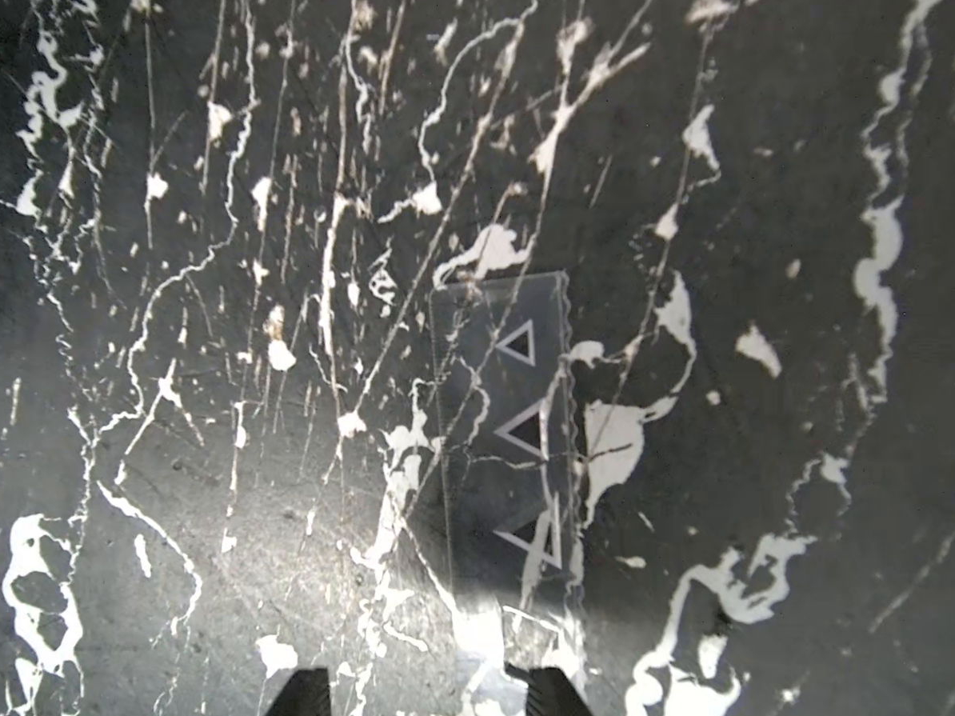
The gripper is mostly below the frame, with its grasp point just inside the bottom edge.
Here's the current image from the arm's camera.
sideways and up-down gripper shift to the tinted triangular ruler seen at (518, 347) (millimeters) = 15 right and 40 up
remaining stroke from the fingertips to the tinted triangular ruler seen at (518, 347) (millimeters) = 54
